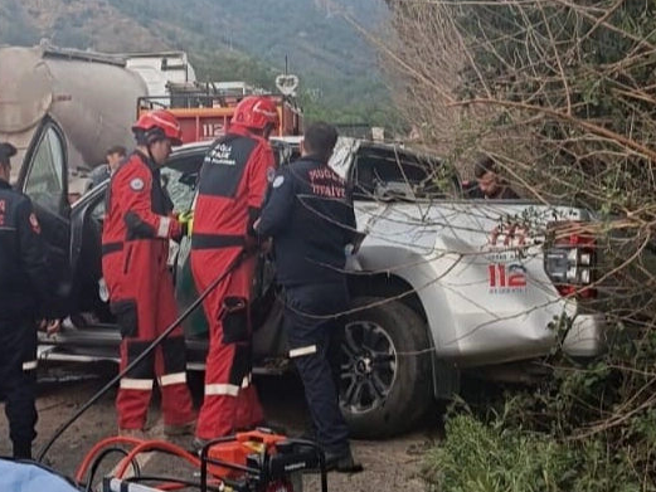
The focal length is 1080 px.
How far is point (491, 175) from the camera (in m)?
5.656
